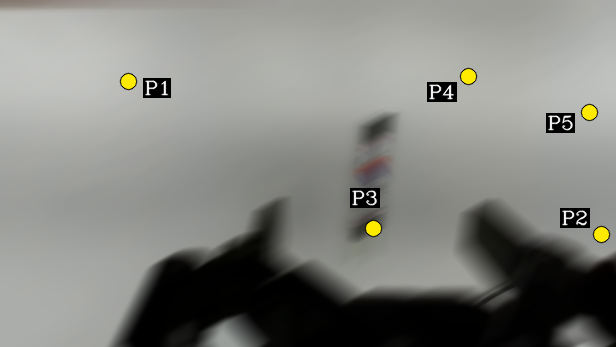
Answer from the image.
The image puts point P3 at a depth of 351 mm.
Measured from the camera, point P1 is 330 mm away.
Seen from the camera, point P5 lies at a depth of 340 mm.
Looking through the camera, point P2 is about 365 mm away.
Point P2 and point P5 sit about 128 mm from each other.
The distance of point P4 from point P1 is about 320 mm.
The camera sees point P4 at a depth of 333 mm.
